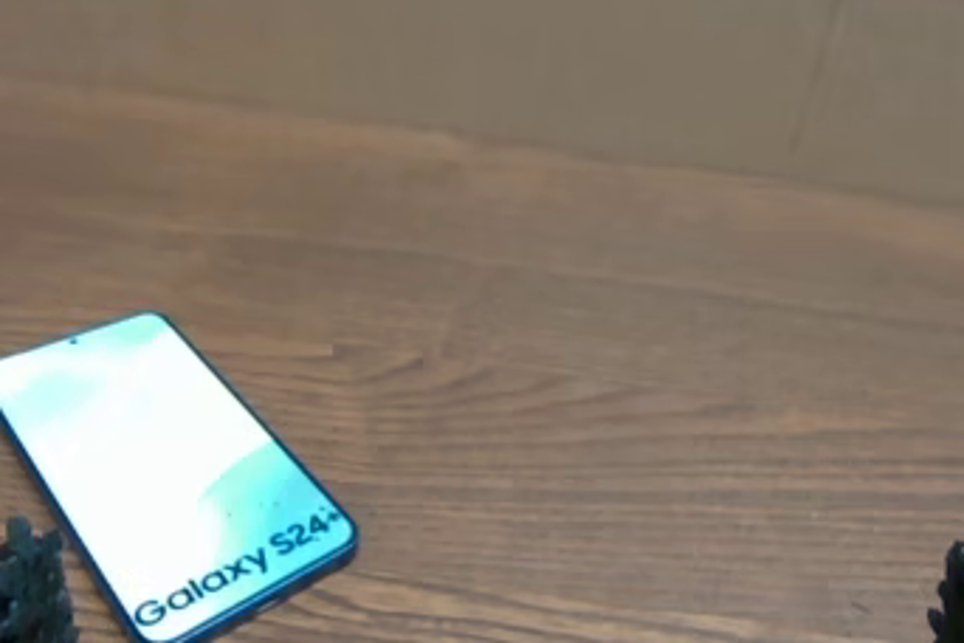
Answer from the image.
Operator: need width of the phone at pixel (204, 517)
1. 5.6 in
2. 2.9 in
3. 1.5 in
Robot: 2
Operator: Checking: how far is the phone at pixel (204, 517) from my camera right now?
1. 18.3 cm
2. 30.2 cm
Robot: 2
